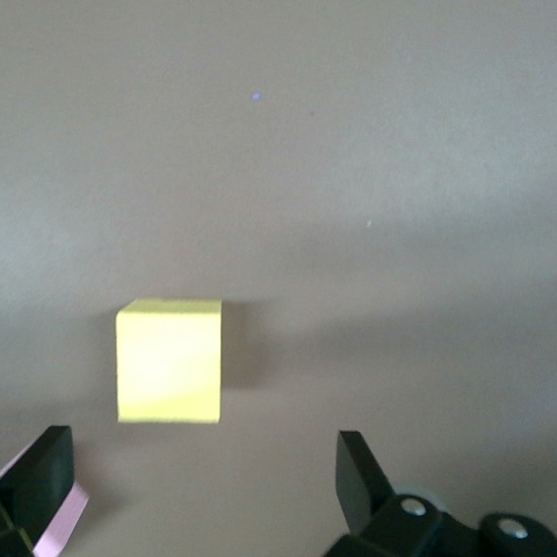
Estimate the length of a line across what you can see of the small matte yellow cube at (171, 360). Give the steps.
Real size ≈ 5.9 cm
Edges: (117, 360), (219, 360)
Size in pixels = 219 - 117 = 102 px
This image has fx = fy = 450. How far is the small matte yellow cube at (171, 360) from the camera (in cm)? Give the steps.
Depth = focal length · real size / size in pixels = 450 · 5.9 / 102 = 26.0 cm
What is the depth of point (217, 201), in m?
0.312
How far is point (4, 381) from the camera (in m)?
0.321
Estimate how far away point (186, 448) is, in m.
0.328
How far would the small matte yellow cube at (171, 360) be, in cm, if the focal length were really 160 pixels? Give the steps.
Depth = focal length · real size / size in pixels = 160 · 5.9 / 102 = 9.3 cm
